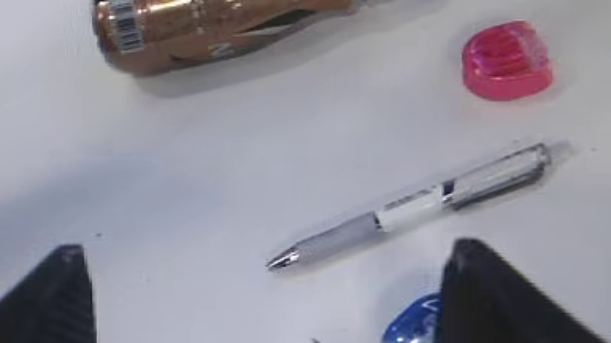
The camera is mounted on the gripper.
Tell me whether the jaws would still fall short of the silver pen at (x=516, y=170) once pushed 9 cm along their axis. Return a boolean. true
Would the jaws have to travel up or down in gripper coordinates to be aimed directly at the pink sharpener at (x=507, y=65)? down
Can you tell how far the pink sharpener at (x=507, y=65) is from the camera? 38.1 cm
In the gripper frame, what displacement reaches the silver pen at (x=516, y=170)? right by 12.0 cm, down by 10.3 cm, forward by 20.7 cm
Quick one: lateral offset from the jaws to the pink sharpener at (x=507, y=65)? right by 12.5 cm
